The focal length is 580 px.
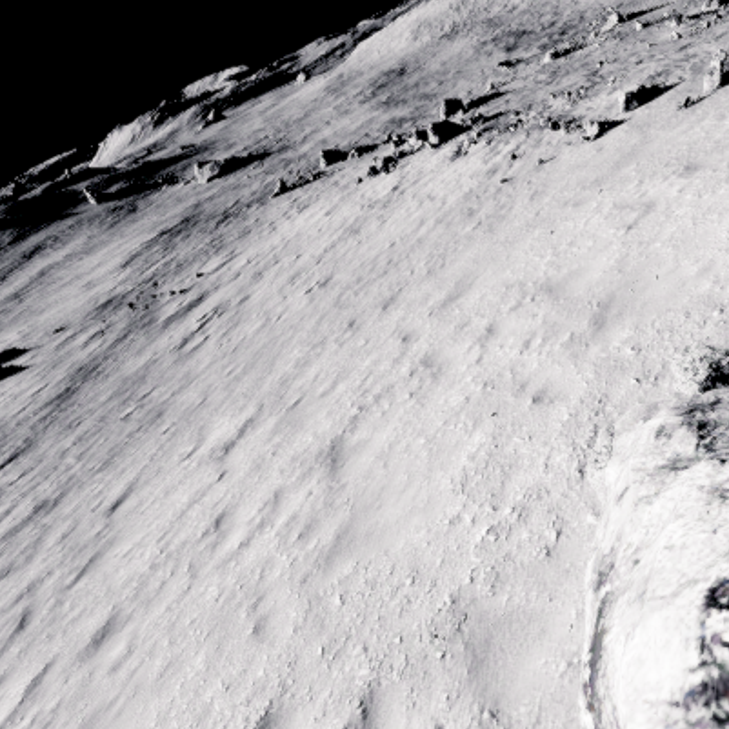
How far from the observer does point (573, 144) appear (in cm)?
1558

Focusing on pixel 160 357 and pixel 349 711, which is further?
pixel 160 357

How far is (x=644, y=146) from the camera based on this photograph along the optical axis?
11.9m

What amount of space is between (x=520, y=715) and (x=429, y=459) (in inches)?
136

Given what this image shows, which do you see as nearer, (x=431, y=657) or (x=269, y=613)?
(x=431, y=657)

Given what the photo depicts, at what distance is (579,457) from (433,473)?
1.85 meters

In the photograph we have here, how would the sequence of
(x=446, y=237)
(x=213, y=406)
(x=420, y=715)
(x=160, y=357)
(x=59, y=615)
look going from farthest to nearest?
(x=160, y=357), (x=446, y=237), (x=213, y=406), (x=59, y=615), (x=420, y=715)

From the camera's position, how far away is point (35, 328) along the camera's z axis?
38.8 m

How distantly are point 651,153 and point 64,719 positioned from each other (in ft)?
43.2

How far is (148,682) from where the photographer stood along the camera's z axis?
6873mm

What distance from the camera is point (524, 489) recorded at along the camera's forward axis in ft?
19.4

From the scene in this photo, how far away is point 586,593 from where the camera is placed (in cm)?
448

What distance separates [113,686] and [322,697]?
11.5ft

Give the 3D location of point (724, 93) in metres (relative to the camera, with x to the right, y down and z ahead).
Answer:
(7.13, -5.40, 11.90)

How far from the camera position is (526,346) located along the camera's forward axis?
8.12m

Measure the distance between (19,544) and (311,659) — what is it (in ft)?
32.4

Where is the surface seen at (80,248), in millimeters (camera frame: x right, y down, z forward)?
(-33814, -13880, 67705)

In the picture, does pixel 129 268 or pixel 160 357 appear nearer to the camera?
pixel 160 357

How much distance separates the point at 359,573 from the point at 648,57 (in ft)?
86.7

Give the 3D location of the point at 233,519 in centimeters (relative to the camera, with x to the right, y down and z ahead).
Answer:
(-205, 239, 894)

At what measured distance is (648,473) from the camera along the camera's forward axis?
4.37m

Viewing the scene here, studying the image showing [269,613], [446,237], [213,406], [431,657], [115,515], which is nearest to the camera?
[431,657]

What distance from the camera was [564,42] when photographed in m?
51.8
